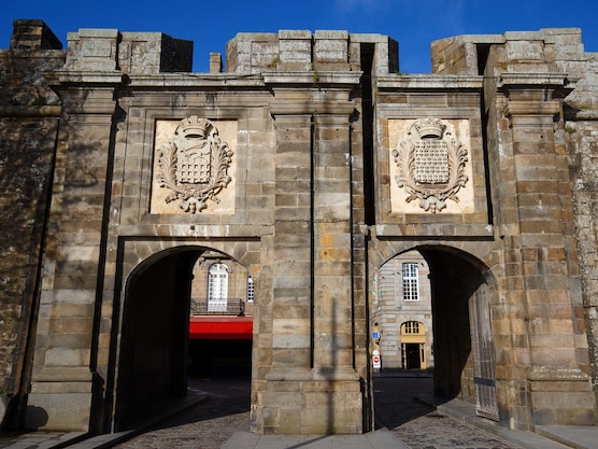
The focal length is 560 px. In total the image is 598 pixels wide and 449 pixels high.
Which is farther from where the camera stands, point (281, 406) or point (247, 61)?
point (247, 61)

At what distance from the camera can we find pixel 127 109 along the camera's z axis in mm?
9014

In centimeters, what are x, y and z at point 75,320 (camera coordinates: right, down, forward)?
(-322, 138, 812)

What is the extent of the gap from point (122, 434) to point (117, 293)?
200 centimetres

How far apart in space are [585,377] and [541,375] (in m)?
0.64

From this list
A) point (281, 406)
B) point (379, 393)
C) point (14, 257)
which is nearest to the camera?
point (281, 406)

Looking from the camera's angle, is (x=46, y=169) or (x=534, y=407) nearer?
(x=534, y=407)

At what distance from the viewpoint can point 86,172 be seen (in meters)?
8.67

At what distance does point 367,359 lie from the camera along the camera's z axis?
8.07 meters

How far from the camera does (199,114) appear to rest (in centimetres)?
903

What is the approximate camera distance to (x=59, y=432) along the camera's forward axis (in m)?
7.59

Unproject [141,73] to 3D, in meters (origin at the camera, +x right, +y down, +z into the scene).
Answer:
(-2.53, -2.42, 9.01)

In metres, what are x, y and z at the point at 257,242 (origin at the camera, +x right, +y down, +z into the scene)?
(-0.63, 0.28, 8.52)

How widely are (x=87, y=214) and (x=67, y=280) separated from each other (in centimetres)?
102

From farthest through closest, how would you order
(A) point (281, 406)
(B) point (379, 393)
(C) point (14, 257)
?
(B) point (379, 393) → (C) point (14, 257) → (A) point (281, 406)

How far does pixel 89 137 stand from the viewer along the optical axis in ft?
28.8

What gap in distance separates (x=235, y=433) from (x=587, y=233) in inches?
251

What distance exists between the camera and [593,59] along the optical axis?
32.6 ft

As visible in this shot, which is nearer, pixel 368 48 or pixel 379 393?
pixel 368 48

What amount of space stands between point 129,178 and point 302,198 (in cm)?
275

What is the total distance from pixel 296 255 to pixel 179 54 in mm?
4243

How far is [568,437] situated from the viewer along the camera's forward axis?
22.1ft

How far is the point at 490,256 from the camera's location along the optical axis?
854cm
